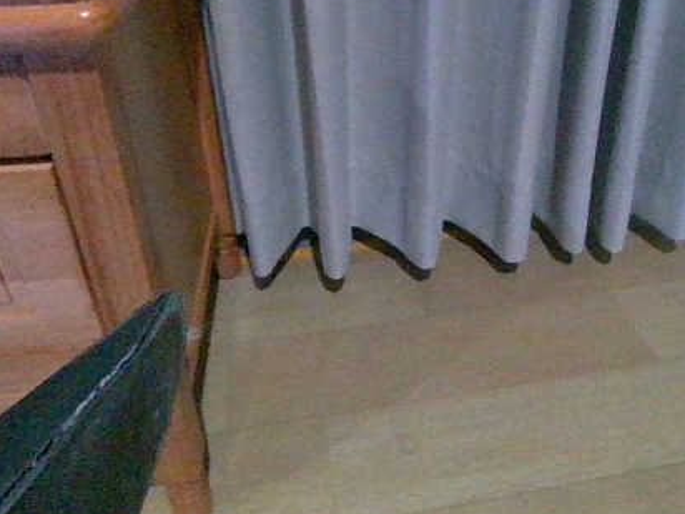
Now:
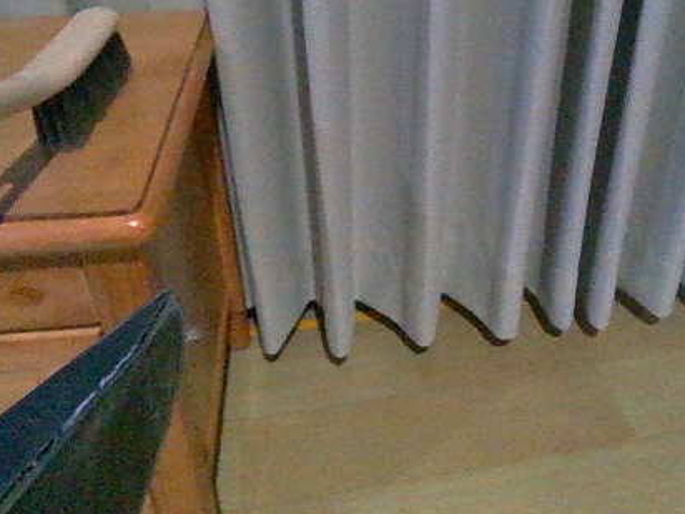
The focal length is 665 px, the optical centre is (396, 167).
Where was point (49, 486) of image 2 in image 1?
on the gripper
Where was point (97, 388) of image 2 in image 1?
on the gripper
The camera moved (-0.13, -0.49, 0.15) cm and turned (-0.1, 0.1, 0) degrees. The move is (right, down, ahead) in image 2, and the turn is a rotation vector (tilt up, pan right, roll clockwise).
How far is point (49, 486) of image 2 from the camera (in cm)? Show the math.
In image 1: it moves with the camera, so can't triangulate
Estimated depth ~ 6.9 cm
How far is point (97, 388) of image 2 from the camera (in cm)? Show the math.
In image 1: it moves with the camera, so can't triangulate
Estimated depth ~ 7.8 cm
